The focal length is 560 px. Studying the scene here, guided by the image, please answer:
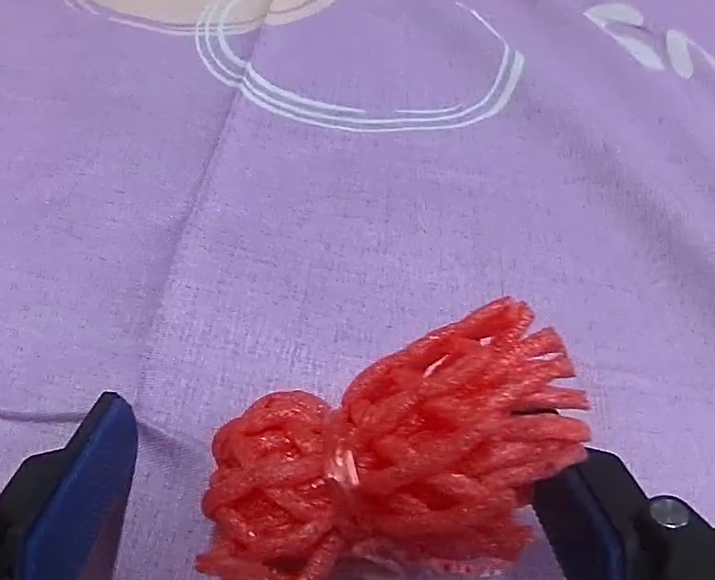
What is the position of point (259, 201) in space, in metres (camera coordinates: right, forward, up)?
(-0.027, 0.155, 0.025)

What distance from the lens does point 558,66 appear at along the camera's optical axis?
9.01 inches

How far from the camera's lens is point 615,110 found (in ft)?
0.701

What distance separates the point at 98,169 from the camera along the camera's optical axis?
152 millimetres

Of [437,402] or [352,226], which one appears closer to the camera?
[437,402]

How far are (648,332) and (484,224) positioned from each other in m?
0.059

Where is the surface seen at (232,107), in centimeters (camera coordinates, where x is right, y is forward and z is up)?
(-4.2, 17.9, 6.1)

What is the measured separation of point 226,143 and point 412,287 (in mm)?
74

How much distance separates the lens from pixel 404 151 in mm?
177

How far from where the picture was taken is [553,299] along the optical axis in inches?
5.90

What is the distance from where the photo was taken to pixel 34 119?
0.162m

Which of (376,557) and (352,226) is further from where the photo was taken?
(352,226)

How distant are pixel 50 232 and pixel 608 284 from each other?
0.525ft

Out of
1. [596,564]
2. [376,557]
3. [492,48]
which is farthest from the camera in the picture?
[492,48]

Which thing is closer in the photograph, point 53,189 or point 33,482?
point 33,482

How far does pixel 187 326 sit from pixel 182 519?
46mm

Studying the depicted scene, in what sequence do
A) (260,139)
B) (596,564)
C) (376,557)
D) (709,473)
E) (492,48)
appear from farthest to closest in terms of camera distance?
1. (492,48)
2. (260,139)
3. (709,473)
4. (376,557)
5. (596,564)

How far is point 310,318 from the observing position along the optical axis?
13.5 centimetres

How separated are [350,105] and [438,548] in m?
0.147

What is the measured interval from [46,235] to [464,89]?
6.18 inches

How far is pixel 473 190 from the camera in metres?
0.171

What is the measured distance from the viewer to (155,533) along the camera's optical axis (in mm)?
99

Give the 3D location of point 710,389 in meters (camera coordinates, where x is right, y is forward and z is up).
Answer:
(0.103, 0.139, -0.030)
